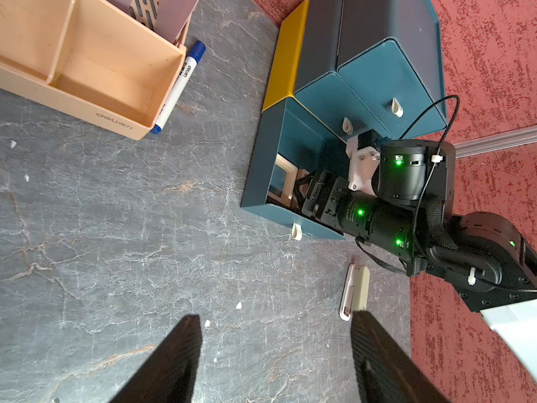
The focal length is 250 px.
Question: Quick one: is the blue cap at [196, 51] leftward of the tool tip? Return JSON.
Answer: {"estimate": true}

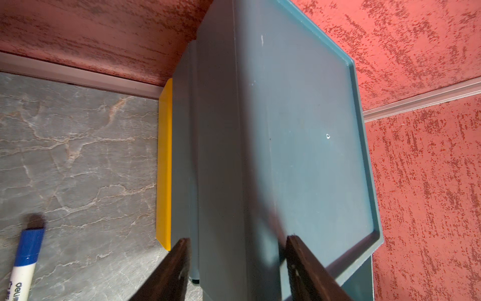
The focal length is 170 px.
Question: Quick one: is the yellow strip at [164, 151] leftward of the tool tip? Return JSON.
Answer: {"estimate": true}

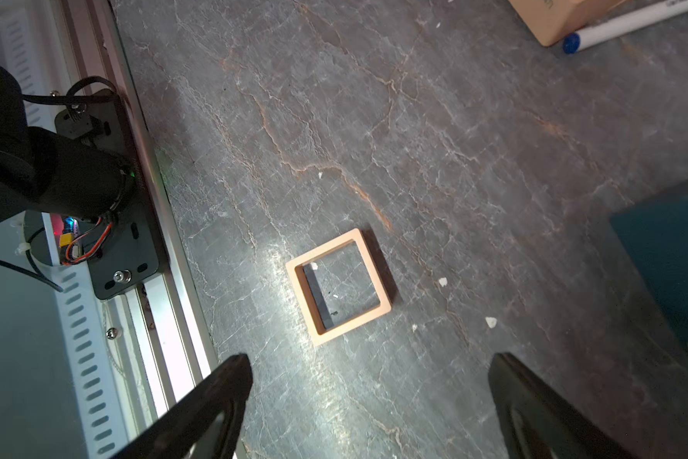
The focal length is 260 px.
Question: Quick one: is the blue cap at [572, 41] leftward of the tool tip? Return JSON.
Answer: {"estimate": false}

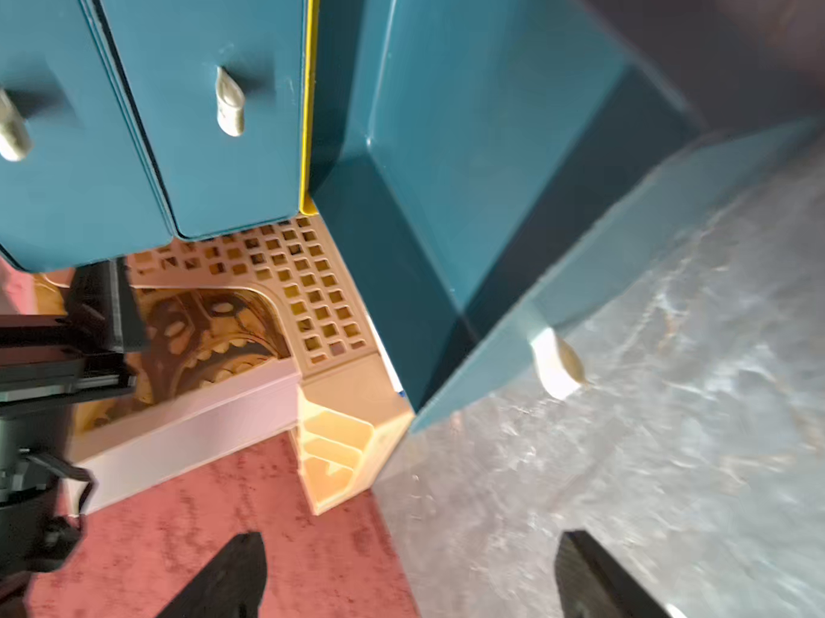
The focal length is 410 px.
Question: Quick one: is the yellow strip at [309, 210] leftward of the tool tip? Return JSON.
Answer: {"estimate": true}

